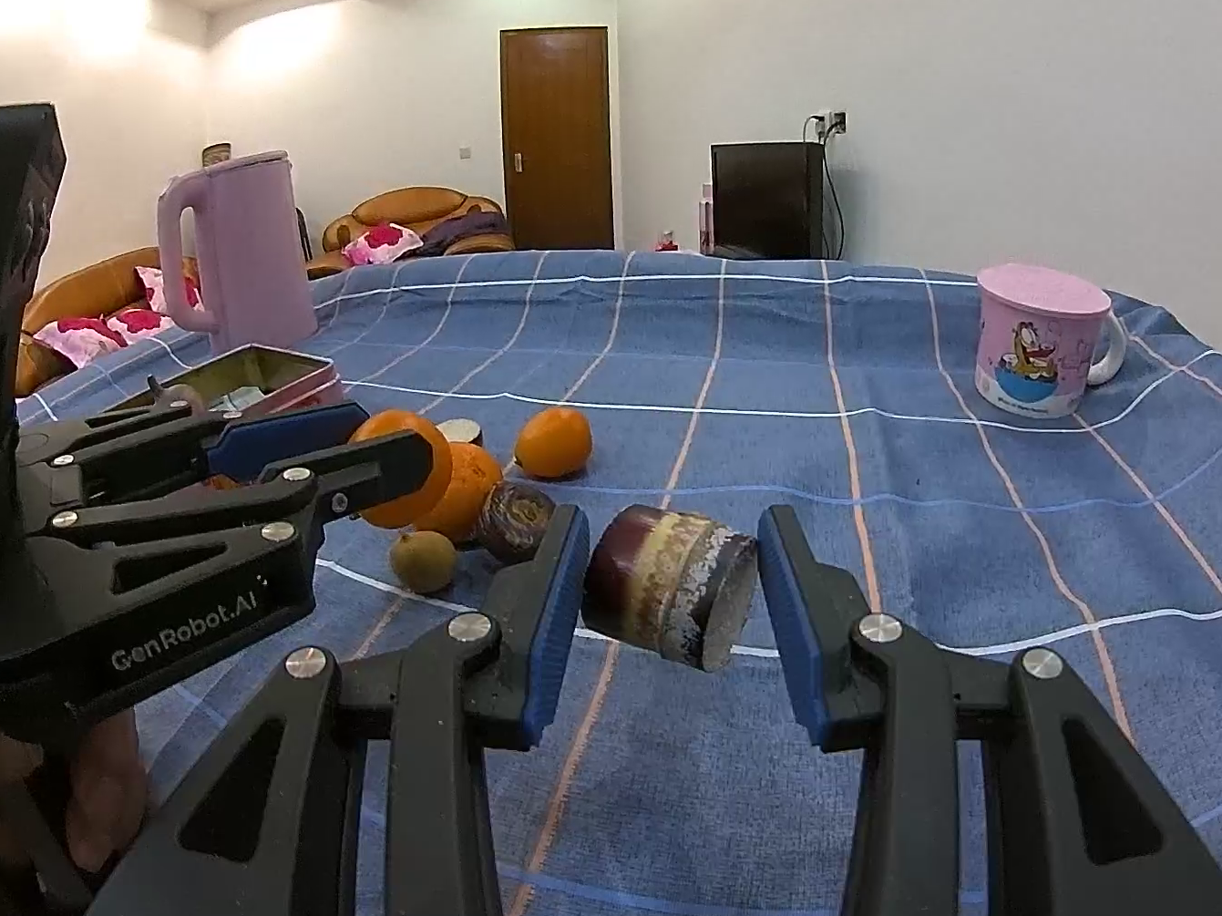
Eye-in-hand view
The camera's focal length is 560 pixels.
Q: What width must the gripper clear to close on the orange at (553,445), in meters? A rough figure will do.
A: about 0.04m
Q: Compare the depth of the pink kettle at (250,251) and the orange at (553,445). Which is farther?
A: the pink kettle
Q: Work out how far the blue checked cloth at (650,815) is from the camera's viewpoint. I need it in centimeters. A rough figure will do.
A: about 11cm
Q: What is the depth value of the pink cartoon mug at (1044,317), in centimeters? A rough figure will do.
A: about 29cm
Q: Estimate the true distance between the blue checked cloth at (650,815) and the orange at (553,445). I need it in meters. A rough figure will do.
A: about 0.18m
